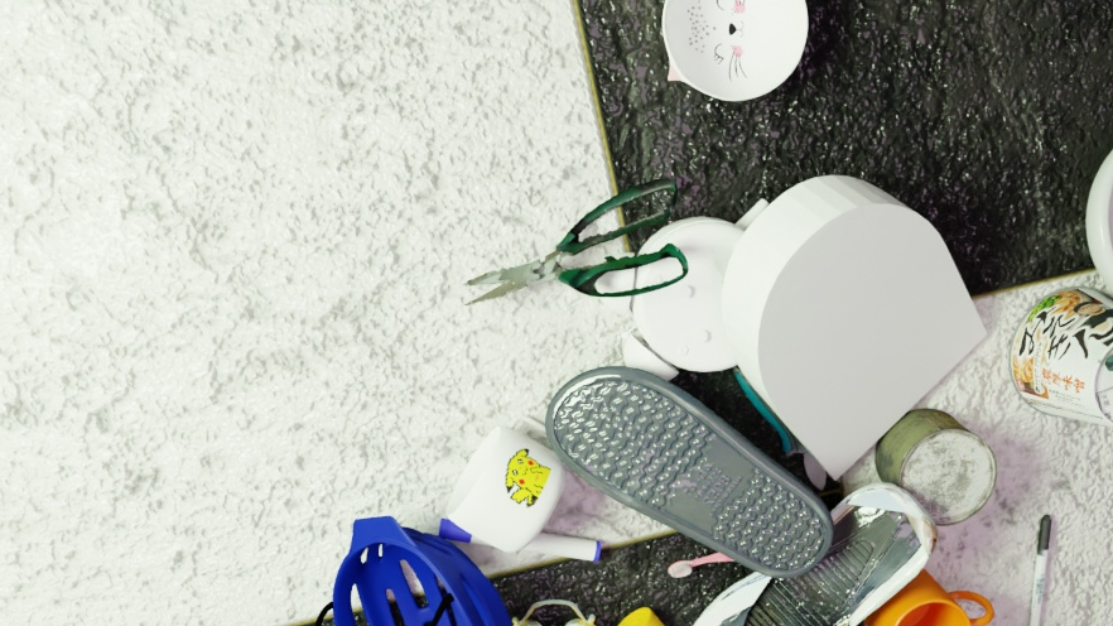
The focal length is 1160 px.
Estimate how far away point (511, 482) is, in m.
0.944
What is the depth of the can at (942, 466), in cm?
104.5
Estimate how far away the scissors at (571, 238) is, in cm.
94.8
